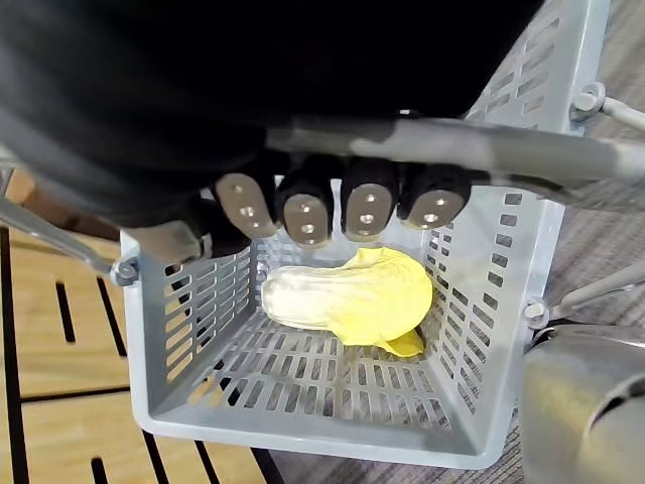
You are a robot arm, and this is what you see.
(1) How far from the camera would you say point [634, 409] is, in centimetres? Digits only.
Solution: 9.4
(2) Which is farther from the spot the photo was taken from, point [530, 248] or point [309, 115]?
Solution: point [530, 248]
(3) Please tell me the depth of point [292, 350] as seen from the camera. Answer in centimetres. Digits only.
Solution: 32.3
